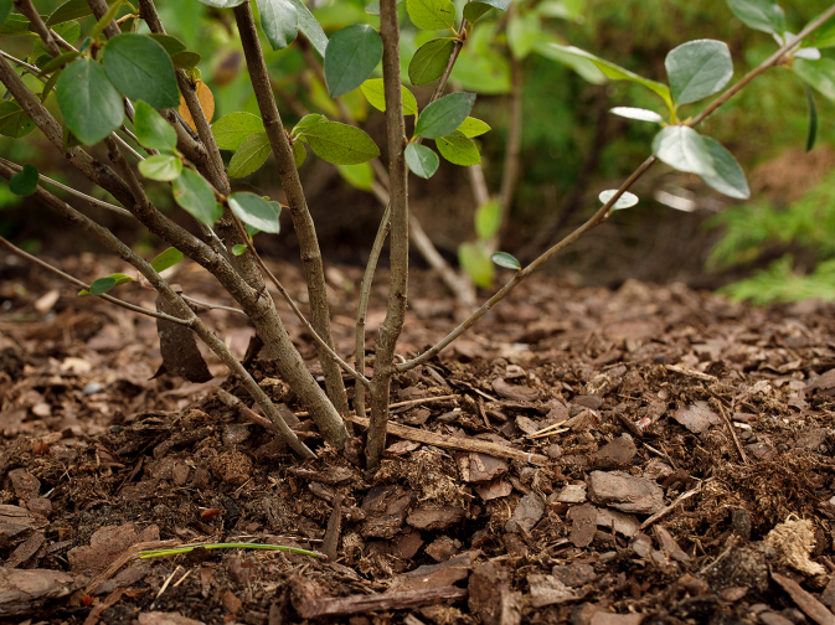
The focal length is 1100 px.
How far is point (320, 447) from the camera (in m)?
0.556
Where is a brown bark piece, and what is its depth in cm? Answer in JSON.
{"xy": [0, 593], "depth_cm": 46.8}
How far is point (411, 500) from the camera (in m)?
0.523
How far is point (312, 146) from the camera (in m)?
0.488
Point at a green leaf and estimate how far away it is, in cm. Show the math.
Location: (617, 71)
Edge pixels: (551, 45), (669, 94)
Size in the image = sqrt((669 - 551)^2 + (94 - 45)^2) = 128 px
True size: about 4.8 cm
Distance from the camera = focal length * true size / size in the image = 1100 * 4.8 / 128 = 41.2 cm
